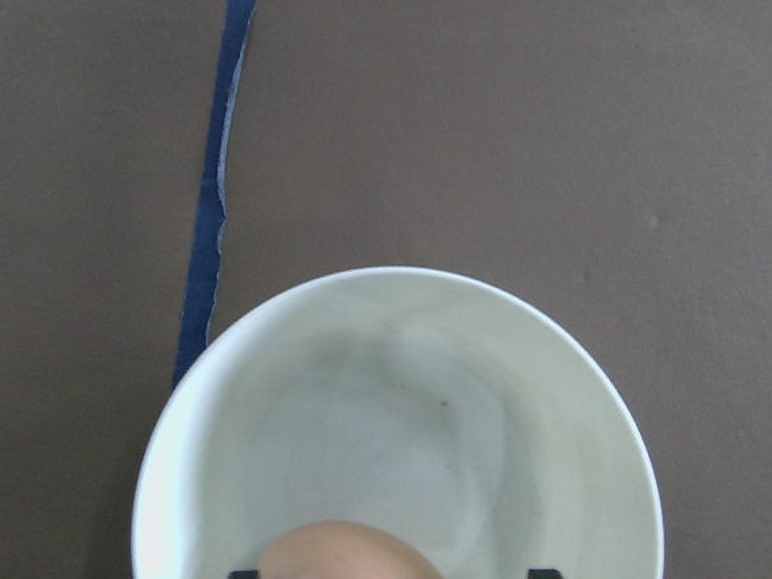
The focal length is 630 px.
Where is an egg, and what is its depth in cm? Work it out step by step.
Pixel: (345, 551)
Endpoints: (267, 550), (414, 550)
Size in pixels = 414 − 267 = 147 px
Actual size ≈ 4.2 cm
Distance from the camera = focal length × actual size / size in pixels = 630 × 4.2 / 147 = 18.0 cm
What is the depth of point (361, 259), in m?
0.196
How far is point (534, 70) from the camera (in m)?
0.204
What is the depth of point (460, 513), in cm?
18.3
